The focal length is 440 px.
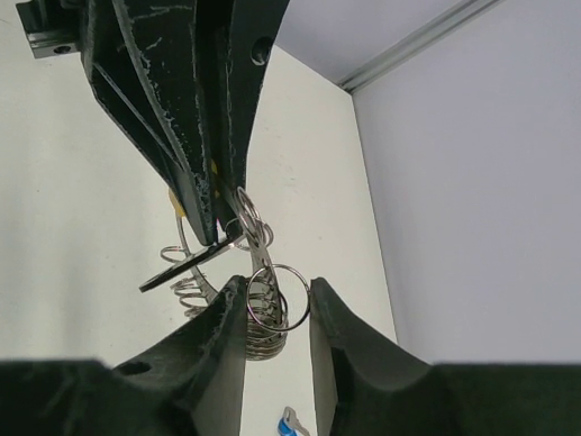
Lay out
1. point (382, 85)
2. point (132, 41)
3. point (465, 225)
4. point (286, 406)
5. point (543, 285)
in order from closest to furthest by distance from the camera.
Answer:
point (132, 41), point (286, 406), point (543, 285), point (465, 225), point (382, 85)

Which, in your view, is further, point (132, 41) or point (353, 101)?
point (353, 101)

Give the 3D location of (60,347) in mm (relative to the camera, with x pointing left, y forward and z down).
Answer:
(193, 357, 109)

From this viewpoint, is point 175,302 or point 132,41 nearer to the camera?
point 132,41

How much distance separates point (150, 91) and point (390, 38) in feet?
2.73

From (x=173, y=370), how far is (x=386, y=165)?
82.7 cm

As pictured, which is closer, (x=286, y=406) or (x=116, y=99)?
(x=116, y=99)

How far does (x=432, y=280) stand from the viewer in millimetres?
751

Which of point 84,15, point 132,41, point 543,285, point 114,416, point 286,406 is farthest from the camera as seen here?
point 543,285

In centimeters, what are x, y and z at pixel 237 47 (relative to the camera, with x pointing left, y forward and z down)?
(1.6, 13.2, -5.1)

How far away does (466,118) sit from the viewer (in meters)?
0.77

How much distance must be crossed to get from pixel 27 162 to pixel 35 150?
0.02 metres

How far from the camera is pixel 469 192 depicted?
73.9cm

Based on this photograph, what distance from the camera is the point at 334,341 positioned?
3.50 inches

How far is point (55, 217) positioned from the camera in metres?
0.39

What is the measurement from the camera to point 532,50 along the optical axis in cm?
71.6

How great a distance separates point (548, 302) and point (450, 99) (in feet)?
1.27

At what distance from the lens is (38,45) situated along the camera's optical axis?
6.14 inches

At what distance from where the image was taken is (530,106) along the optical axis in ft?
2.29

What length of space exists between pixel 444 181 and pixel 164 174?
0.68 metres

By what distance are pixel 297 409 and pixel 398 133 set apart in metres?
0.55

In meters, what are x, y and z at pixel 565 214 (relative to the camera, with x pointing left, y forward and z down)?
(-0.399, 0.635, -0.005)

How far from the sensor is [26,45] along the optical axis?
0.43 meters
